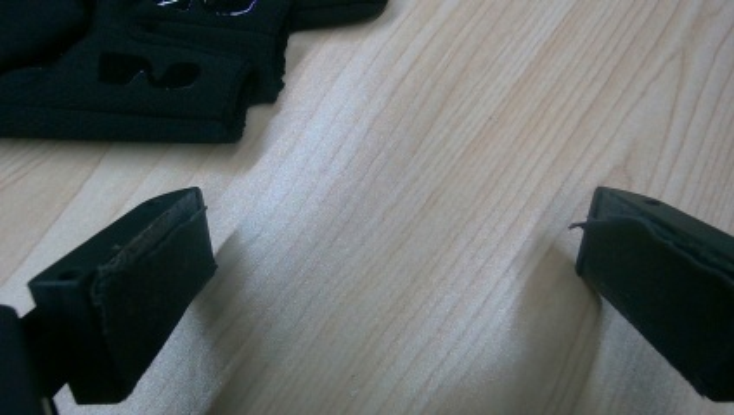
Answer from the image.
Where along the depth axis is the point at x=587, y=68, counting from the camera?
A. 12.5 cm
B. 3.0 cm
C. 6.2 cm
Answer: A
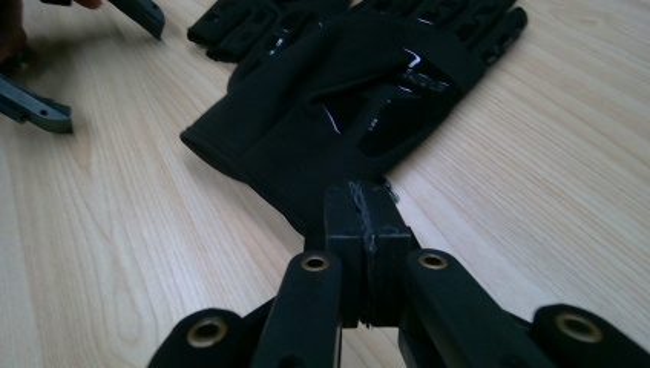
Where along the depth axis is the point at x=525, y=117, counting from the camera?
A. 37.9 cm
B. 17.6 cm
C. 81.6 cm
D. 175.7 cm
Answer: B
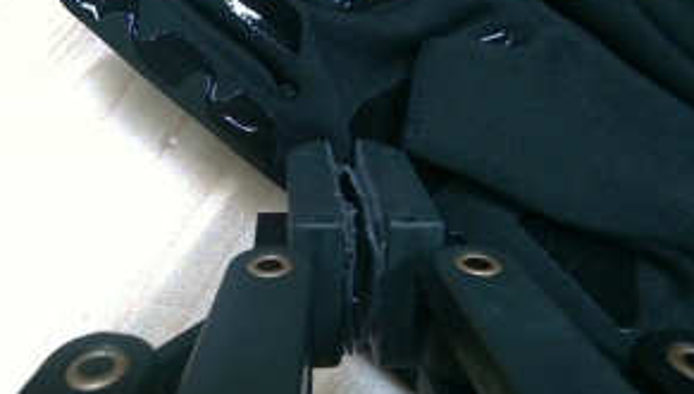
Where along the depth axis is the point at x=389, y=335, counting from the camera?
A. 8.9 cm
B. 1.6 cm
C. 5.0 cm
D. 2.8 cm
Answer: A
